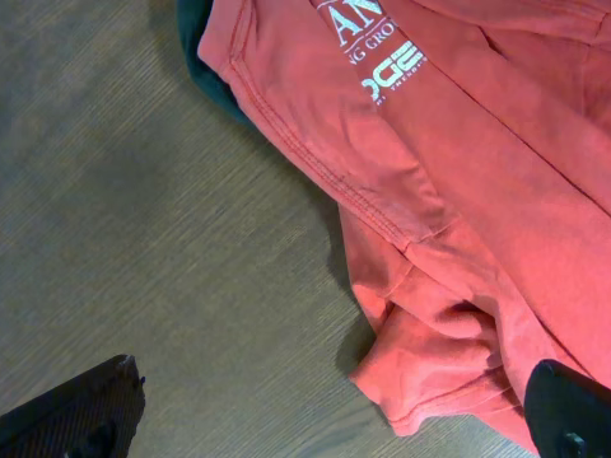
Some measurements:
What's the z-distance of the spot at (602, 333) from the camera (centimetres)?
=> 24.1 centimetres, roughly.
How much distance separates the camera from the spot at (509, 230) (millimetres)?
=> 242 millimetres from the camera.
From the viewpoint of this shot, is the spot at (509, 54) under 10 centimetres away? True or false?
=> False
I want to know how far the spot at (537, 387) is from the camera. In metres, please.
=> 0.088 metres from the camera.
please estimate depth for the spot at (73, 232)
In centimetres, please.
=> The spot at (73, 232) sits about 32.1 centimetres away.
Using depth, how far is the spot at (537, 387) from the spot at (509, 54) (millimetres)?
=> Around 231 millimetres, point to point.
